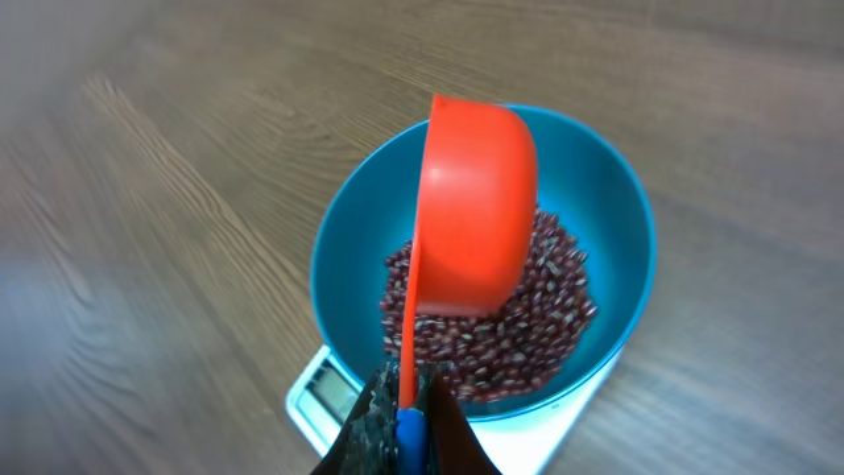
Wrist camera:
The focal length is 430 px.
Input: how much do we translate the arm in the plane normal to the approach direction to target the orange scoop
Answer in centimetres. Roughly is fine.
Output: right: 1 cm; up: 4 cm
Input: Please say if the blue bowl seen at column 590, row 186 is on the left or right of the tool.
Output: right
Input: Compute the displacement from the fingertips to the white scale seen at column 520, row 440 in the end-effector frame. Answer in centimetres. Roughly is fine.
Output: right: 5 cm; down: 12 cm; forward: 9 cm
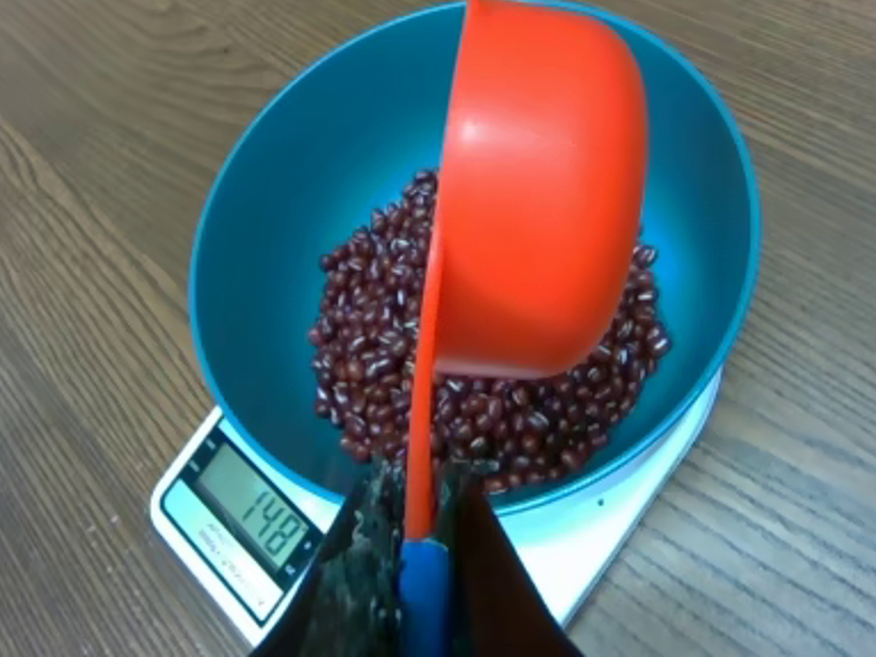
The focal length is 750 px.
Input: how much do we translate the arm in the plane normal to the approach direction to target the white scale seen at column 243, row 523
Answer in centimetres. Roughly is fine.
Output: left: 7 cm; down: 14 cm
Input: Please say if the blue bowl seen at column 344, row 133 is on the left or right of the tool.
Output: left
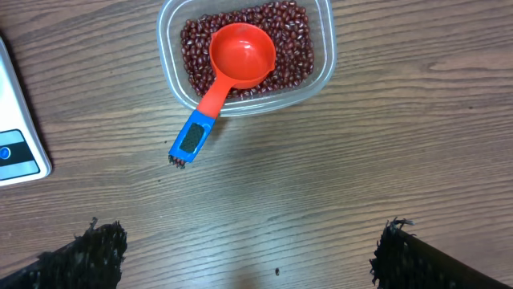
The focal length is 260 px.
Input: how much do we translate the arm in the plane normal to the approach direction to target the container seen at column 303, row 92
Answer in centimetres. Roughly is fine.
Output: right: 4 cm; up: 1 cm
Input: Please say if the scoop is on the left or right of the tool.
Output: left
